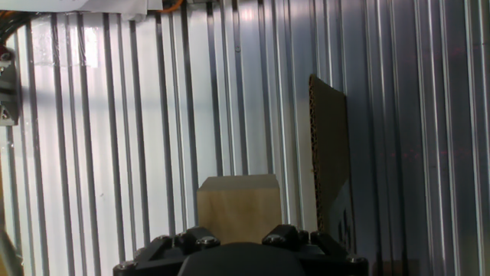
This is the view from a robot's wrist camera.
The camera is 54cm above the table.
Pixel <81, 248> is 0cm above the table.
